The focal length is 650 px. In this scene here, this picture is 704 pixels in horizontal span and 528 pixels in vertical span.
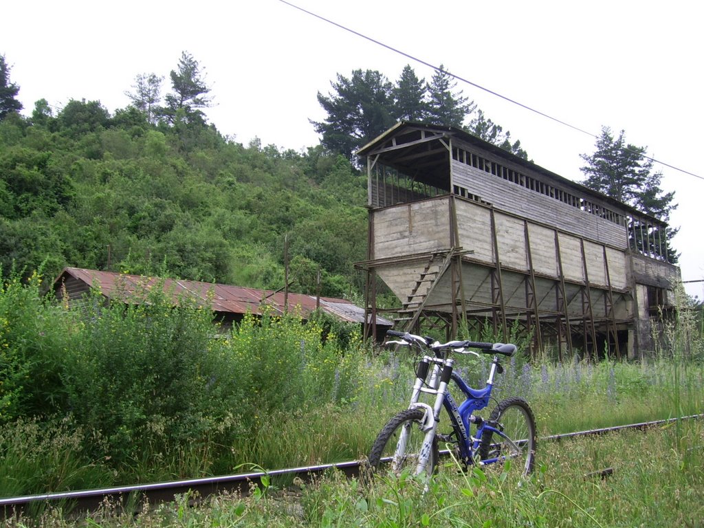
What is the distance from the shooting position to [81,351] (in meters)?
6.29

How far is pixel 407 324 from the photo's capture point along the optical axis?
2214 centimetres

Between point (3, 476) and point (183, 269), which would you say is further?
point (183, 269)

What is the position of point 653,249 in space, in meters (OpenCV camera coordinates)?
(16.28, -0.76, 35.31)

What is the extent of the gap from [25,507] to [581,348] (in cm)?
3502

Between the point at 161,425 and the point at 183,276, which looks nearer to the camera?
the point at 161,425

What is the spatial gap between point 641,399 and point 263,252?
3737cm

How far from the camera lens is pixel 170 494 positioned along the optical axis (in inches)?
195

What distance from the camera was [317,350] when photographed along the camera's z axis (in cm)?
961

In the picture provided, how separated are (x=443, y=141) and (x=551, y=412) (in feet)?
42.9

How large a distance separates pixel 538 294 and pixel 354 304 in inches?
429

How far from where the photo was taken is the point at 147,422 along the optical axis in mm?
6125

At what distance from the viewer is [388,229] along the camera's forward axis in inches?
869

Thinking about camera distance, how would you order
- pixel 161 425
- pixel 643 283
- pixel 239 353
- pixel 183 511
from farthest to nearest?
pixel 643 283 > pixel 239 353 > pixel 161 425 > pixel 183 511

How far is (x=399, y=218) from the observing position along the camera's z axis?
21875 mm

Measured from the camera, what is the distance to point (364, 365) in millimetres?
11641

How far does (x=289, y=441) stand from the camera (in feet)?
21.5

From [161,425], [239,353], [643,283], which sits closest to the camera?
[161,425]

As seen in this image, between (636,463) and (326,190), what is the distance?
58.2 meters

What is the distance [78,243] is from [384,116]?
36.4m

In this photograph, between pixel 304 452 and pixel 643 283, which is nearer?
pixel 304 452

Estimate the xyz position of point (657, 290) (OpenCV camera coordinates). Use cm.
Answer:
(1575, 136, 3372)

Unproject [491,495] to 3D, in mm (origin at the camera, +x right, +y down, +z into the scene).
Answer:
(782, 1293, 3656)
